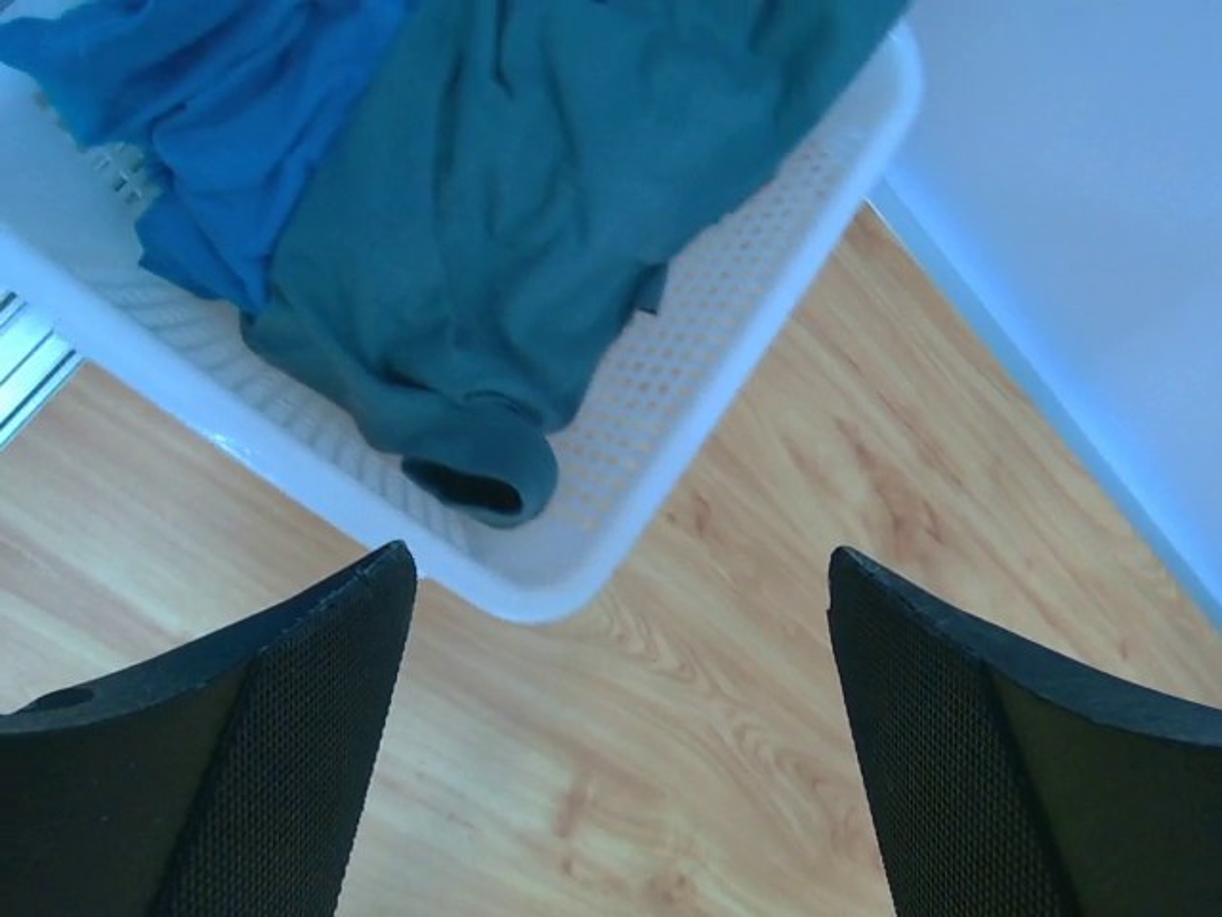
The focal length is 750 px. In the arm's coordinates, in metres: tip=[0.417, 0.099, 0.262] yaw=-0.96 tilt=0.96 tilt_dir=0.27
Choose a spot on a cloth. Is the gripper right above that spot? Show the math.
Cloth: at (531, 151)
Going straight down, the gripper lands at: (445, 523)
Offset right in the picture ≈ 0.033 m
Offset up in the picture ≈ 0.155 m
Picture right, in the arm's axes = (cos(yaw), sin(yaw)) = (cos(-0.96), sin(-0.96)) = (0.574, -0.819)
Picture up, in the arm's axes = (-sin(yaw), cos(yaw)) = (0.819, 0.574)
Move = offset right · picture right + offset up · picture up = 0.033 · (0.574, -0.819) + 0.155 · (0.819, 0.574) = (0.146, 0.062) m
New position = tip + move = (0.417, 0.099) + (0.146, 0.062) = (0.563, 0.161) m
Length of the move = √(0.146² + 0.062²) = 0.159 m
Lined up (within 0.02 m)? 0.159 ≥ 0.02, so no
